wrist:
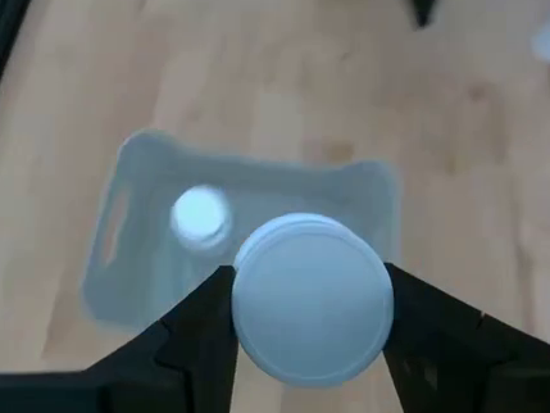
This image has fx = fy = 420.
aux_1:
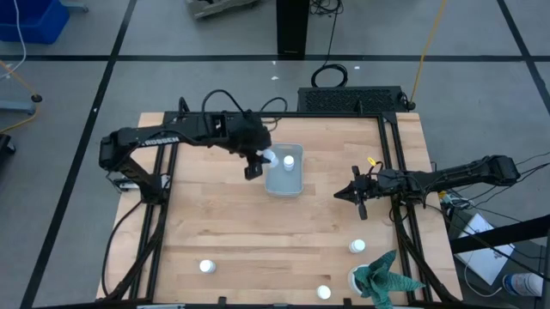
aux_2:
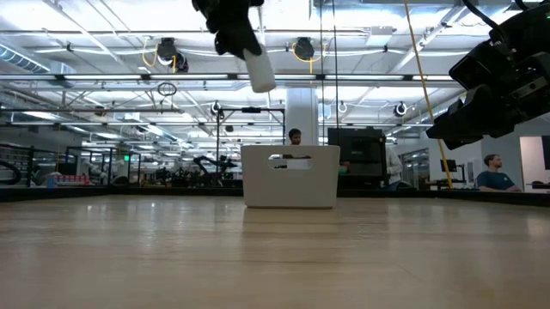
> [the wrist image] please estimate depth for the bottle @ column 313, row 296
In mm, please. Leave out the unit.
93
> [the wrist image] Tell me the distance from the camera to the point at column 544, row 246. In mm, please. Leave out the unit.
359
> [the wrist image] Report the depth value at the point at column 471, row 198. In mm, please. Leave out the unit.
373
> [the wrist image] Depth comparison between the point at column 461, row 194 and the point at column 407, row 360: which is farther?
point at column 461, row 194
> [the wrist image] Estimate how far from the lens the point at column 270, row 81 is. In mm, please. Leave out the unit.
414
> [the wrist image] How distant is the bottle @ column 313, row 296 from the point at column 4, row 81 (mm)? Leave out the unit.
451
